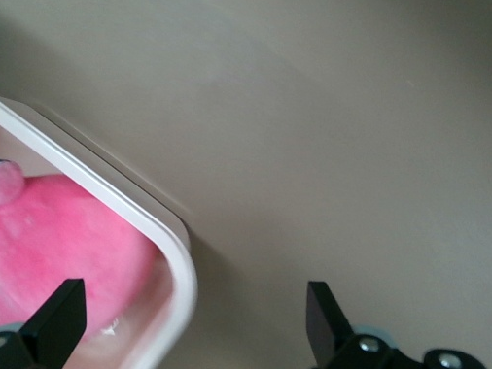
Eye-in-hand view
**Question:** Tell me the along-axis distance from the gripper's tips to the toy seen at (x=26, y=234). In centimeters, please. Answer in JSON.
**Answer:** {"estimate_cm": 14}

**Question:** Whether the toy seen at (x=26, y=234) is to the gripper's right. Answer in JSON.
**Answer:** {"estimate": false}

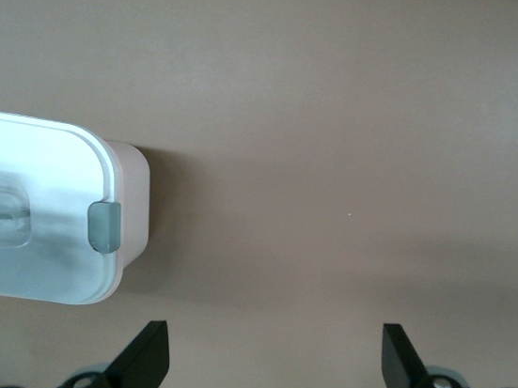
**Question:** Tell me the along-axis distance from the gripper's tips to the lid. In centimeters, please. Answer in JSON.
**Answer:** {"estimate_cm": 29}

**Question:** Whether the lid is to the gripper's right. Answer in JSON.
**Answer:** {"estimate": false}

